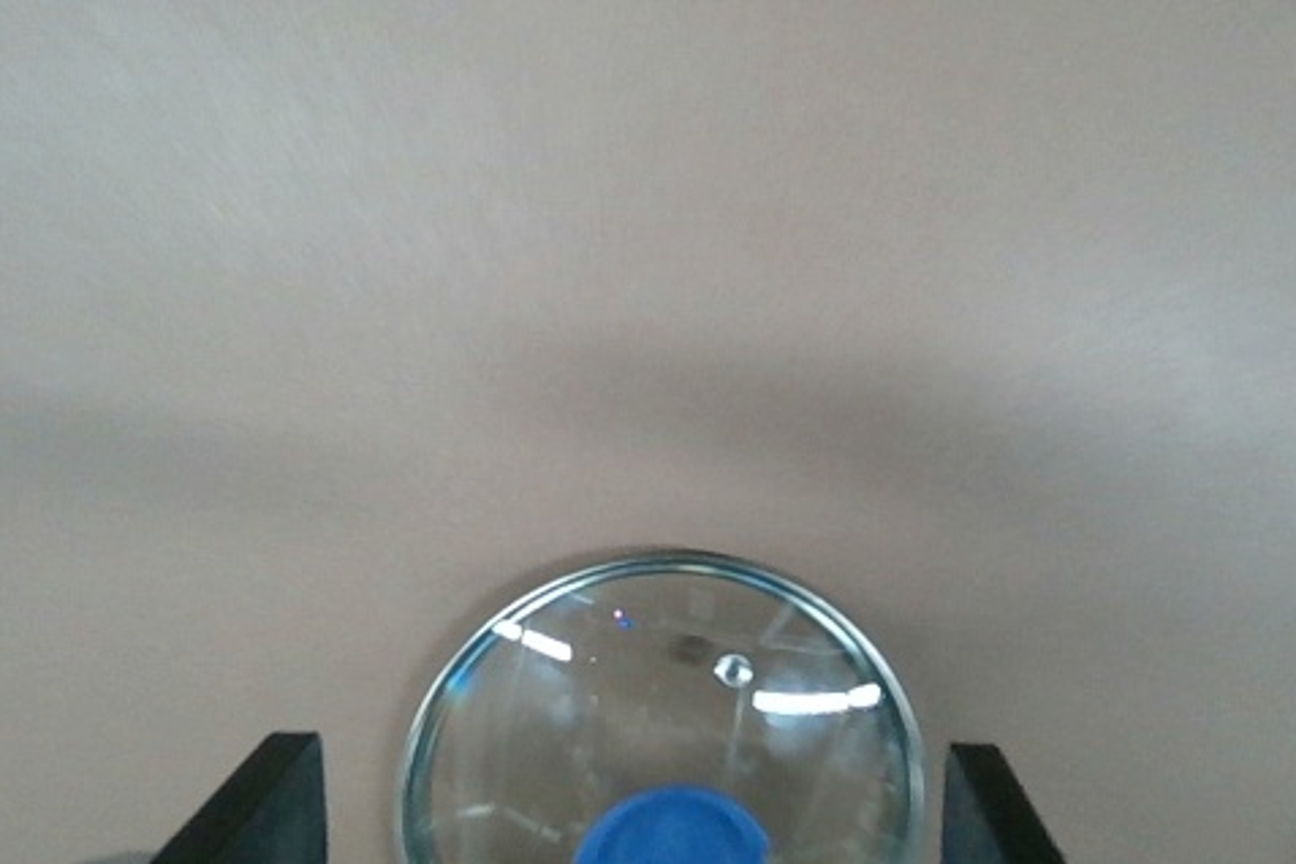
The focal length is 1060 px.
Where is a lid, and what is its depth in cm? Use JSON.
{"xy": [667, 824], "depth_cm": 29.9}
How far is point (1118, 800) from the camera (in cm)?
37.1
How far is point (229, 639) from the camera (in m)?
0.33
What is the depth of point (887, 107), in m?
0.34
